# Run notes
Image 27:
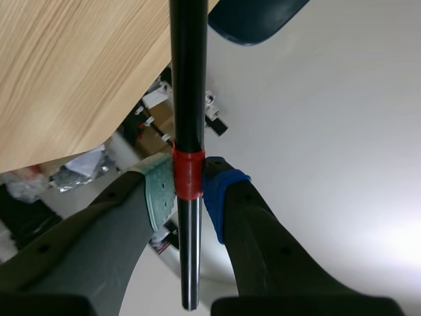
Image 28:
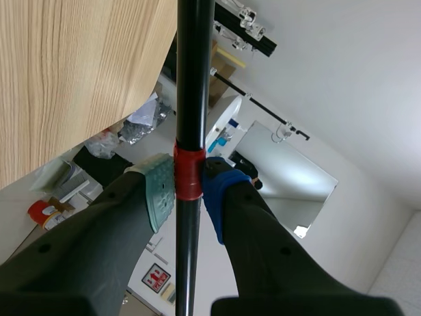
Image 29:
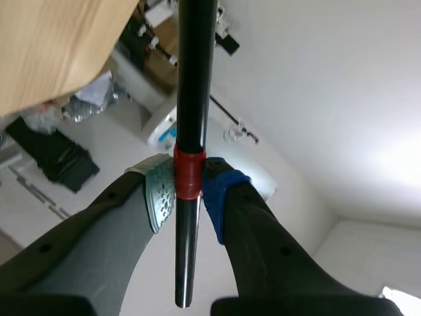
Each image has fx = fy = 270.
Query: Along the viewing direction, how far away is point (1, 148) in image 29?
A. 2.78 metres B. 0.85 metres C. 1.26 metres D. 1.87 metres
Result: D. 1.87 metres
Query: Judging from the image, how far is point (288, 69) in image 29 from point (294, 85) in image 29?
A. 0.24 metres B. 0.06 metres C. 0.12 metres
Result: C. 0.12 metres
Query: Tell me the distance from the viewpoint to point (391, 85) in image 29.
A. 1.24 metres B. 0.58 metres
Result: A. 1.24 metres
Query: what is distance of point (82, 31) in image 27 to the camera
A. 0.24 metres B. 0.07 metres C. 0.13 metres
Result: A. 0.24 metres
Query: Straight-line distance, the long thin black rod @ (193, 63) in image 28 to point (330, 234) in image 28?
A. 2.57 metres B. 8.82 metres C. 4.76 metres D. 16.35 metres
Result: A. 2.57 metres
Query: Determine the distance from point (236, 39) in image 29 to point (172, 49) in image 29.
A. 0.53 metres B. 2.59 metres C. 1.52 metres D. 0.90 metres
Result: A. 0.53 metres
